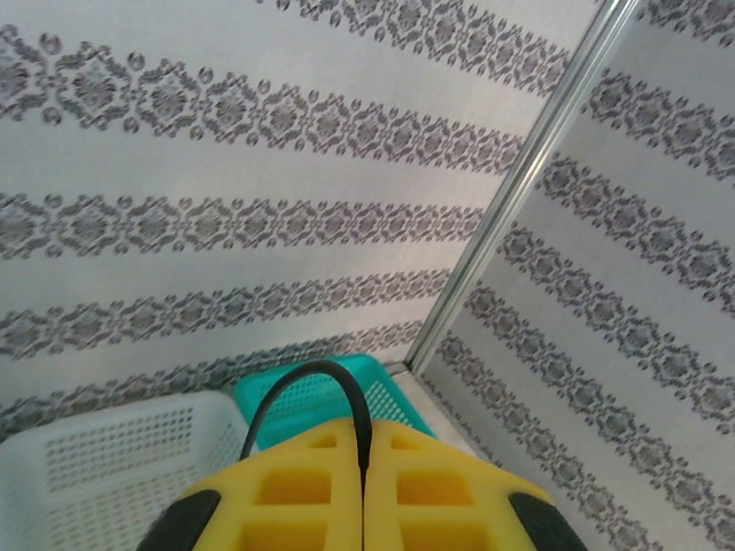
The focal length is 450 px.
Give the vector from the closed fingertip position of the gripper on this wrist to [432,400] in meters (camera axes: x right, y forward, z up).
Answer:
(0.151, 0.852, -0.219)

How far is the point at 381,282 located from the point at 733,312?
490 mm

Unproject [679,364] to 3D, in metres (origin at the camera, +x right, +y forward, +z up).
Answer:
(0.450, 0.629, -0.120)

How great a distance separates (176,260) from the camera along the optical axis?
51.9 cm

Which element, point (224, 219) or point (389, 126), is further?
point (389, 126)

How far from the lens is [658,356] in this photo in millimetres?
647

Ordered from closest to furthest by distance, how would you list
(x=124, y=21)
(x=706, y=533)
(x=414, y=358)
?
(x=124, y=21), (x=706, y=533), (x=414, y=358)

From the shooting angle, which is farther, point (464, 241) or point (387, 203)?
point (464, 241)

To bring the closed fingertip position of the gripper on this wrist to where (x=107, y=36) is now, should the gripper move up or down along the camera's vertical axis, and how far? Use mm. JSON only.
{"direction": "up", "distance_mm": 227}

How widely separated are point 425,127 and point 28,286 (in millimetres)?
494

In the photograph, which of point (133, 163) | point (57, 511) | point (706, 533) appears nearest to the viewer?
point (133, 163)

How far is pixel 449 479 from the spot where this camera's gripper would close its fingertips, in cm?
2.6

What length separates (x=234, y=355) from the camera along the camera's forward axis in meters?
0.68

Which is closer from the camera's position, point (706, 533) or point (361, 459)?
point (361, 459)

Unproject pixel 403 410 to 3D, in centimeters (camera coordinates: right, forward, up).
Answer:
(7.0, 72.5, -21.0)

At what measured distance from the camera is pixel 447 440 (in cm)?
83.9

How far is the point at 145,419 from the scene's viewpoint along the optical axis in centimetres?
56.4

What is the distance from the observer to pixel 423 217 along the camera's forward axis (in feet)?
2.38

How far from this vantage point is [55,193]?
40.2 cm

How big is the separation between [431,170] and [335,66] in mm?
238

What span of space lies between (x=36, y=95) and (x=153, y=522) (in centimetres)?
48.4

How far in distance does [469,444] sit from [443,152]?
58.2cm

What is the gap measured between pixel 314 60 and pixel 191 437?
504mm

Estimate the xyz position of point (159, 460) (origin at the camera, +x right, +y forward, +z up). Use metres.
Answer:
(-0.269, 0.600, -0.243)

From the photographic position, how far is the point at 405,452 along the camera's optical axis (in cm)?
7.6

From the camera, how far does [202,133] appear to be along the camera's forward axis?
444 mm

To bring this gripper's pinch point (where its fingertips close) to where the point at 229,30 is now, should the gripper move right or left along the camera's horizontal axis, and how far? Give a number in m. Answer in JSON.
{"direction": "left", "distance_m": 0.117}
